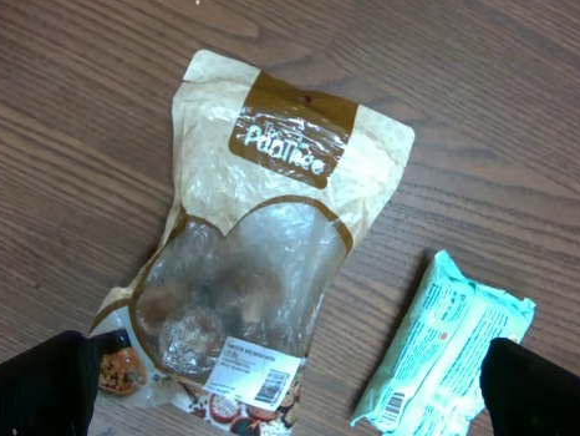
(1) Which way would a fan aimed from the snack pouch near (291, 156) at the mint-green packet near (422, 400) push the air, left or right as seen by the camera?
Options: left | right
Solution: right
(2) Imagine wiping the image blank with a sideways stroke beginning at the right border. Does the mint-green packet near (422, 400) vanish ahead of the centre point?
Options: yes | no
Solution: yes
